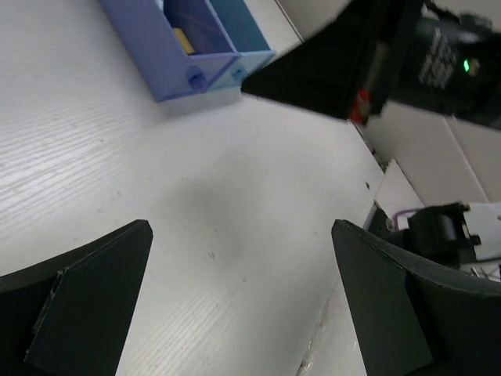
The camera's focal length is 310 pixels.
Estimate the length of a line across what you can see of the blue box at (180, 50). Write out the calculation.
Physical size: about 16.9 cm
Edges: (128, 50), (268, 50)
Size in the image = 268 - 128 = 140 px
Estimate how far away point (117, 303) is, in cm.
11.4
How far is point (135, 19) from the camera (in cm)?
30.1
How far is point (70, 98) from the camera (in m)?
0.268
